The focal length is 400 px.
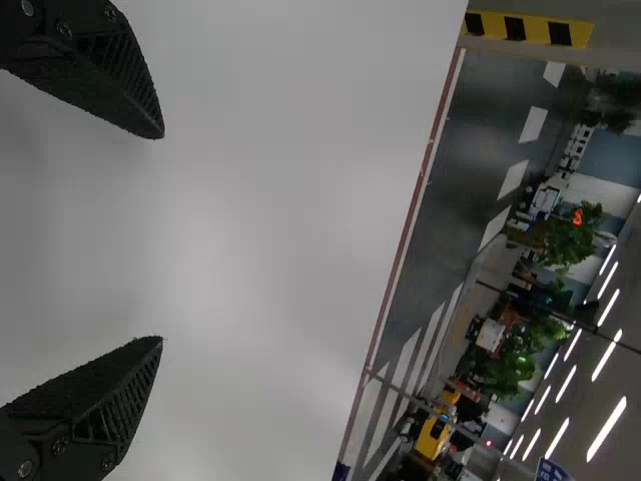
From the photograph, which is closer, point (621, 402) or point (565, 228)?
point (621, 402)

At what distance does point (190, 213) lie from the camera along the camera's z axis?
0.265 meters

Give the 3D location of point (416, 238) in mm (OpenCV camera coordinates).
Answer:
(889, 22, 3637)

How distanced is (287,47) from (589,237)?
9991mm

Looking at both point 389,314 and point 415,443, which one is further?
point 415,443

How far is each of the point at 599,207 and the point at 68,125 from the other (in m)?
11.248

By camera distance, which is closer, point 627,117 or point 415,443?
point 415,443

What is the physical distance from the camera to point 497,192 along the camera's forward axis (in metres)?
6.047

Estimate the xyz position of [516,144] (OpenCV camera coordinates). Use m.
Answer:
(2.932, -1.372, 5.835)

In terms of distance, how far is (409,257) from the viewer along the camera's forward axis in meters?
3.672

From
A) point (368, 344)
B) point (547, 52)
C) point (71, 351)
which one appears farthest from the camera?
point (547, 52)

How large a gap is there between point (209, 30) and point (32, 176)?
122 millimetres

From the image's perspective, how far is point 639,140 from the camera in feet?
38.535

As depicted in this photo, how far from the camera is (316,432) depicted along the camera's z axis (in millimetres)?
652

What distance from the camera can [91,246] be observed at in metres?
0.216

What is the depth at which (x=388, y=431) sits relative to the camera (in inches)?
244.41

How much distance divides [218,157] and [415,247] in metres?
3.562

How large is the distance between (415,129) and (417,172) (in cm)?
7.6

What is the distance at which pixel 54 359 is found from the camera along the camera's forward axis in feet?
0.734

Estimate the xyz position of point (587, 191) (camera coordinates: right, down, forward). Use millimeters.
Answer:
(8575, -1435, 12484)

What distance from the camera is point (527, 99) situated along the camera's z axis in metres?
5.268

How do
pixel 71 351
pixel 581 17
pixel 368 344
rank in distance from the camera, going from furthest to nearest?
pixel 581 17
pixel 368 344
pixel 71 351

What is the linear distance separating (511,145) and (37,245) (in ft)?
20.421
